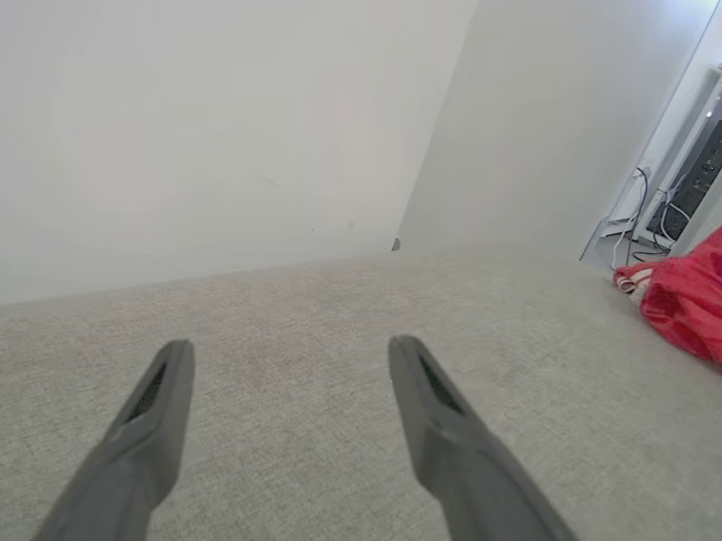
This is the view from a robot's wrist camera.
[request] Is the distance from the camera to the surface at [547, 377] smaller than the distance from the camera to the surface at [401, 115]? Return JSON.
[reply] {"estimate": true}
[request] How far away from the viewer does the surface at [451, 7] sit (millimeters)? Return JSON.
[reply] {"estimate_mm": 602}
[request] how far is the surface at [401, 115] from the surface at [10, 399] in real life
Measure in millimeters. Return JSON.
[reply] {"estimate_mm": 551}
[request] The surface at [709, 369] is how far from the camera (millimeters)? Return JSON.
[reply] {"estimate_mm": 375}
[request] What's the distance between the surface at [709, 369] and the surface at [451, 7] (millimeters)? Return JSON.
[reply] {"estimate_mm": 468}
